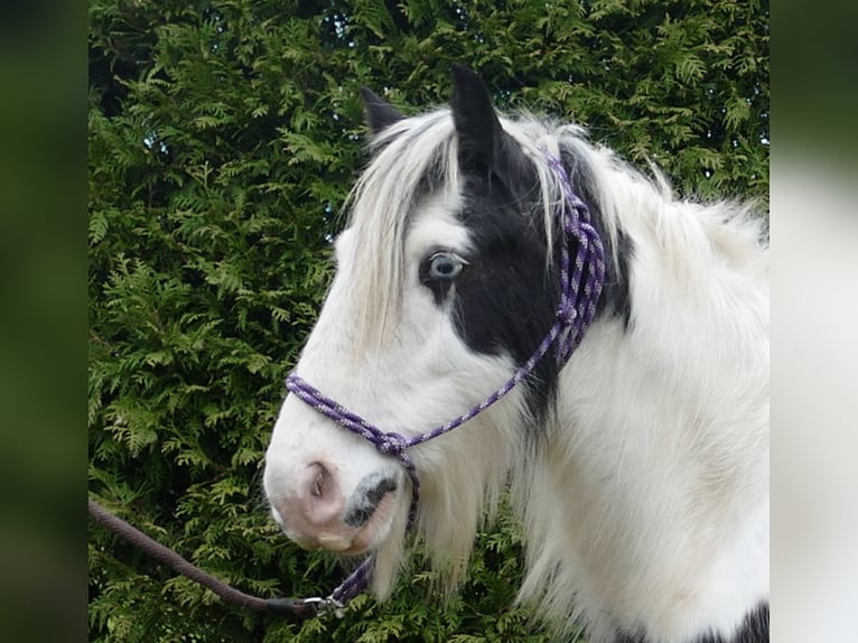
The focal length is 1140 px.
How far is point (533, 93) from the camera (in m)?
1.75
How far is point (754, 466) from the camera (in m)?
1.26
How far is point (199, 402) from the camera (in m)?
1.74
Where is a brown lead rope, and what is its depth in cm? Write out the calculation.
Position in the image: (202, 576)
Endpoints: (90, 513), (307, 618)
Span in pixels = √((307 − 90)² + (618 − 513)²) = 241 px
Actual span ≈ 29.0 cm
Depth = focal length × actual span / span in pixels = 1140 × 29.0 / 241 = 137.2 cm
